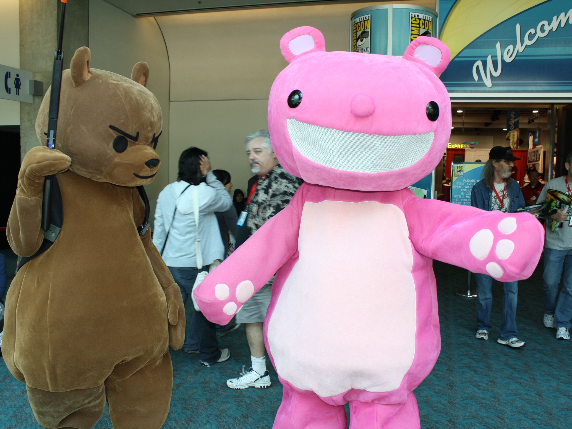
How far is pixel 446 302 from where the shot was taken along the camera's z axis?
5.70m

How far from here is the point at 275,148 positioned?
5.56ft

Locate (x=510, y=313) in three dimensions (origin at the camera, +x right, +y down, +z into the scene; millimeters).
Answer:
(1950, 859, 4138)

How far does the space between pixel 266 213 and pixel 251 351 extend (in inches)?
42.6

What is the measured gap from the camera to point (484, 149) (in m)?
10.7

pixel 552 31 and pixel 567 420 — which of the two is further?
pixel 552 31

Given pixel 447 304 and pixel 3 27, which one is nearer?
pixel 447 304

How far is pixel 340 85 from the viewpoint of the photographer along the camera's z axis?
57.7 inches

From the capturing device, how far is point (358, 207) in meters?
1.64

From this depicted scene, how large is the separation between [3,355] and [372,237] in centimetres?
154

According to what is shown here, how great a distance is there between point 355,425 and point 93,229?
1232 mm

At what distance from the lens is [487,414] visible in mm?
2978

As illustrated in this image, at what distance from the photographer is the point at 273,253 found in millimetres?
1734

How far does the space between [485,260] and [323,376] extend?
2.11 feet

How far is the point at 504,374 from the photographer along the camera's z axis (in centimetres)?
362

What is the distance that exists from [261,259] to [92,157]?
76cm

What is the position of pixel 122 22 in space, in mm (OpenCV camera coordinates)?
(-2899, -3403, 8321)

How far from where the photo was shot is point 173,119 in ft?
32.9

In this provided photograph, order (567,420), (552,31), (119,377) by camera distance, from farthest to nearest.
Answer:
(552,31) → (567,420) → (119,377)

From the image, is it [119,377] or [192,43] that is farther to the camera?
[192,43]

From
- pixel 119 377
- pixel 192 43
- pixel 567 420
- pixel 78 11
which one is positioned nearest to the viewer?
pixel 119 377

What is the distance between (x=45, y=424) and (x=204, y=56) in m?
8.85

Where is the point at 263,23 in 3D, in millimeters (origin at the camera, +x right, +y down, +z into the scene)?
(-438, -3723, 9205)
